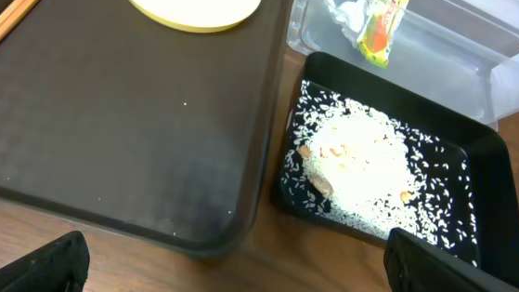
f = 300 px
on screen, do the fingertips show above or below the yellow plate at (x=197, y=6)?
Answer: Below.
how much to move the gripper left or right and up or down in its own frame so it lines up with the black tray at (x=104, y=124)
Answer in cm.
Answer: Left by 11.8 cm and down by 2.7 cm.
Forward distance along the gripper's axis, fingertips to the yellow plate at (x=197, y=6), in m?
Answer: Approximately 0.327 m.
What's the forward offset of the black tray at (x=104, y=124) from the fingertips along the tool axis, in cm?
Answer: Approximately 18.9 cm.
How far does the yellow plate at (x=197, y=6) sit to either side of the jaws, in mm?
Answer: Left by 42 mm.
